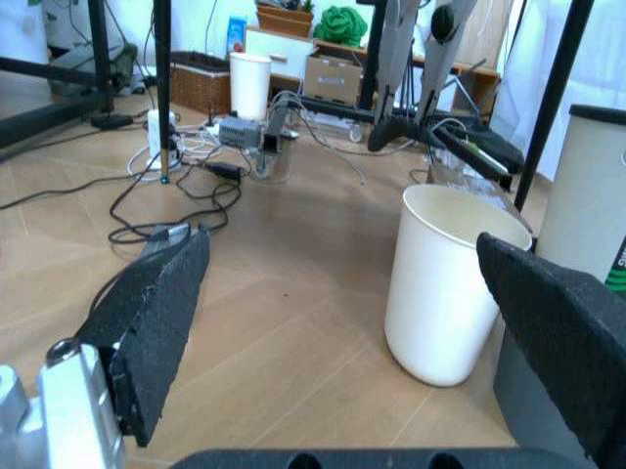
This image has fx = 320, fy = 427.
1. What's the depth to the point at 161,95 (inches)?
39.0 in
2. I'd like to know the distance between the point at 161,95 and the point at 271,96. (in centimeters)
139.6 cm
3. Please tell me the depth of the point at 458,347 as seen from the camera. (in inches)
21.9 in
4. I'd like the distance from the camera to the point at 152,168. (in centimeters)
116.8 cm
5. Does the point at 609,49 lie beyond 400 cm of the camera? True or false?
False
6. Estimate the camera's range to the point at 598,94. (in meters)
1.463 m
